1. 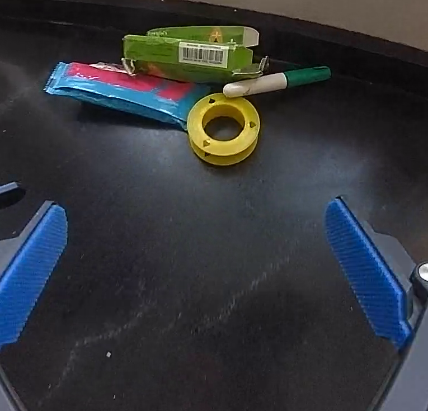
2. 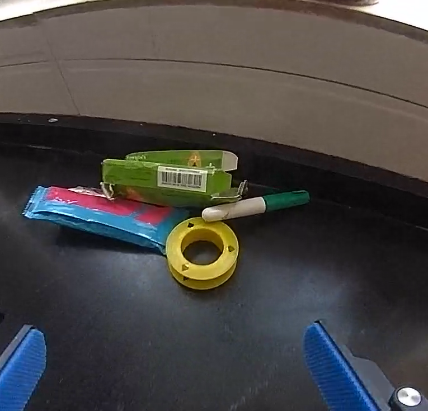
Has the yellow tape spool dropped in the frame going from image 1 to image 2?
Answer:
yes
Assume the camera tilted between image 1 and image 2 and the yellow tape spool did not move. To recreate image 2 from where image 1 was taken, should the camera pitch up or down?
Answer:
up
